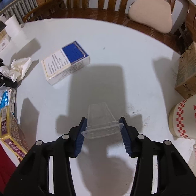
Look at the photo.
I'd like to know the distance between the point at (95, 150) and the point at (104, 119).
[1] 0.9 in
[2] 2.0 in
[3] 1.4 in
2
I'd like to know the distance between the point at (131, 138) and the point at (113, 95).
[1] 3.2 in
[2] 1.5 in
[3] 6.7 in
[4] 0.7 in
1
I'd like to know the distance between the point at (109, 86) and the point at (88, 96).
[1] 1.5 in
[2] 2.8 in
1
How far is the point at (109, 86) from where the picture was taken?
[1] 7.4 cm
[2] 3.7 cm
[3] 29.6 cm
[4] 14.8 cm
4
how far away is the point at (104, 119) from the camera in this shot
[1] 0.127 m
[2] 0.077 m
1
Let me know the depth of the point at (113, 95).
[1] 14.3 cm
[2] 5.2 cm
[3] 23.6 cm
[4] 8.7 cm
1
